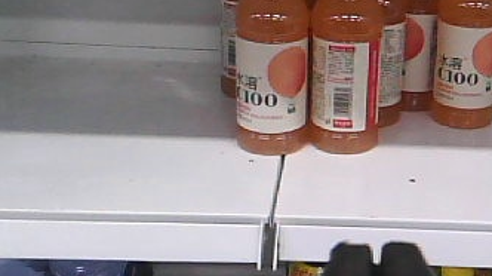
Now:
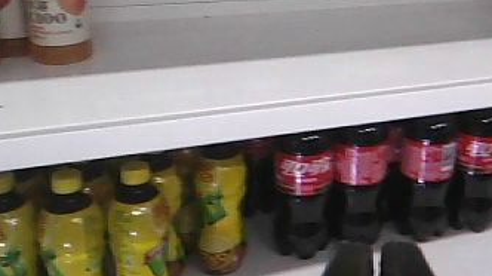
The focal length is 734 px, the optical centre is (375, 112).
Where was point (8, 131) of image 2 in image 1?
[425, 217]
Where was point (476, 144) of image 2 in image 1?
out of view
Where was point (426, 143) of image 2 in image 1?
out of view
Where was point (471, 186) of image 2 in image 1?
out of view
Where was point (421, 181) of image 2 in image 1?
out of view
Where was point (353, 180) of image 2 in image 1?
out of view
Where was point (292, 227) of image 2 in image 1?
out of view
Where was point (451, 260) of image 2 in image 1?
out of view
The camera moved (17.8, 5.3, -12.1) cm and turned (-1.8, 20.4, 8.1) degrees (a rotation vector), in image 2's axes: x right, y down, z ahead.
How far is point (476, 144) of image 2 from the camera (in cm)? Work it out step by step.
Same point in image 1: out of view, so can't triangulate
Estimated depth ≈ 101.8 cm
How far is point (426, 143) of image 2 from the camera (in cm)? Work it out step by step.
Same point in image 1: out of view, so can't triangulate
Estimated depth ≈ 99.2 cm
